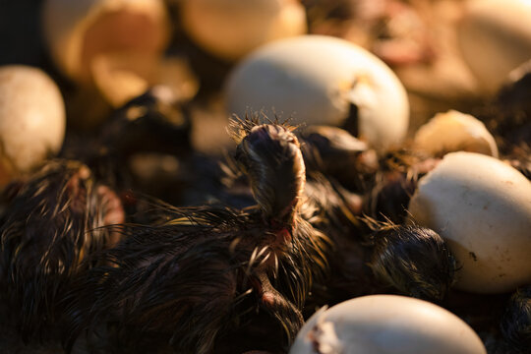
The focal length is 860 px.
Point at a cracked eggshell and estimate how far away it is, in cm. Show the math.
Position in the image: (322, 87)
Edge pixels: (233, 71), (408, 104)
Size in the image = sqrt((408 - 233)^2 + (104 - 71)^2) = 178 px
Real size: about 6.0 cm
Depth = focal length * real size / size in the image = 860 * 6.0 / 178 = 29.0 cm
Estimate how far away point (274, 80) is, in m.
0.29
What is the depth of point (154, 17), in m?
0.34
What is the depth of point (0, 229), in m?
0.25
